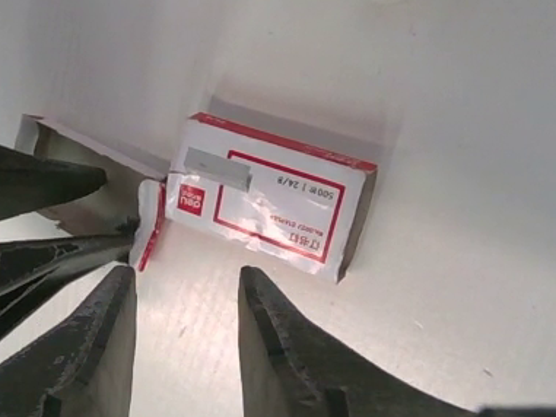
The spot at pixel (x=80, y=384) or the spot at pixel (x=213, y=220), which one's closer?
the spot at pixel (x=80, y=384)
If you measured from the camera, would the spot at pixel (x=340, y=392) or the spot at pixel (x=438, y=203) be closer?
the spot at pixel (x=340, y=392)
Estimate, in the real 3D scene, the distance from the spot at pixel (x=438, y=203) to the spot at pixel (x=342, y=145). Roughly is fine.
around 36 mm
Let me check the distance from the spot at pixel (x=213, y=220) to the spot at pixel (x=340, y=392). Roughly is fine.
around 147 mm
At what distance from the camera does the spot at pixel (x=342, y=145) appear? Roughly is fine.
around 214 mm
